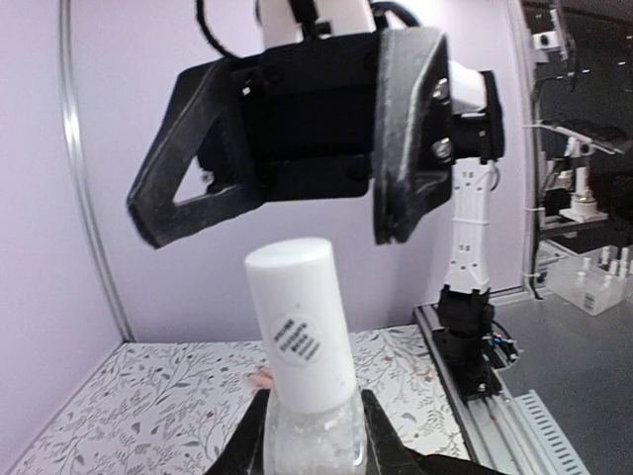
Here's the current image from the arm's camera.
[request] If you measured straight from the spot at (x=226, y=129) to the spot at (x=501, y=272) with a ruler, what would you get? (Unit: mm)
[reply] About 752 millimetres
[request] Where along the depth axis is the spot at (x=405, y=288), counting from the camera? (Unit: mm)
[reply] About 729 millimetres
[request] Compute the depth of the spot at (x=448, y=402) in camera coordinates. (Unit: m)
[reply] About 0.439 metres
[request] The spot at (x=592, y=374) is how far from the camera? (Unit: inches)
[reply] About 15.1 inches
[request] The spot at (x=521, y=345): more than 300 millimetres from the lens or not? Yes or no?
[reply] Yes
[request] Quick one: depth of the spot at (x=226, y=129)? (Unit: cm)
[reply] About 11.9 centimetres
